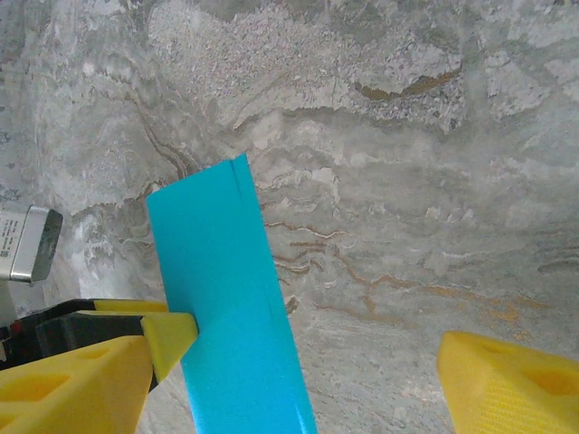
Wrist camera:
Pixel (468,252) is more remote from the camera than pixel (520,399) by 2.2 inches.
Pixel (228,136) lies at a distance from pixel (362,297) of about 4.6 inches.
The range from the camera to the paper located at (226,298) is 8.2 inches.
For pixel (241,312) versus pixel (512,386), closer to the camera is pixel (512,386).
Pixel (362,297) has a depth from the camera of 5.9 inches.
From the lens, pixel (145,332) is about 7.1 inches away.
